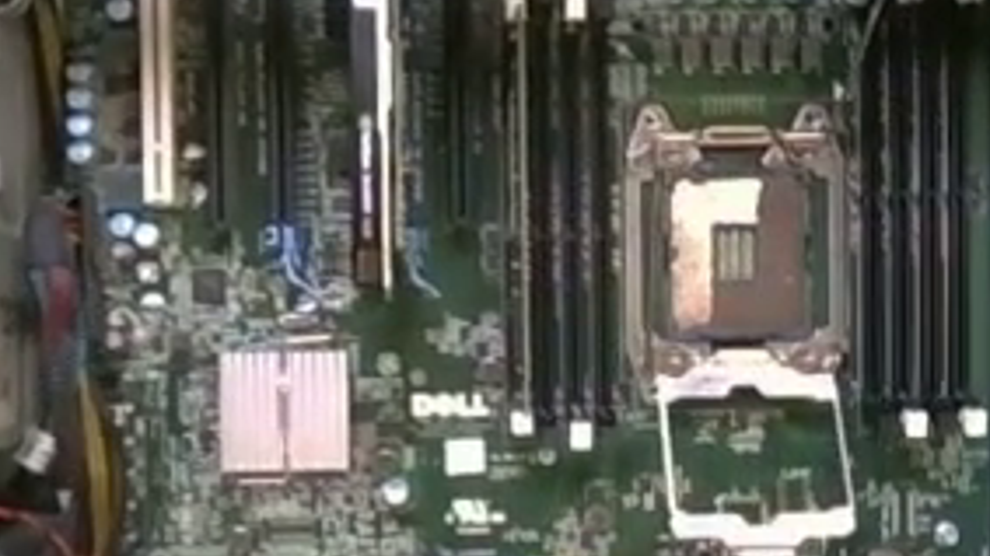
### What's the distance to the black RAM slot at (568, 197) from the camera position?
488 mm

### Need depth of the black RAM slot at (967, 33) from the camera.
486 mm

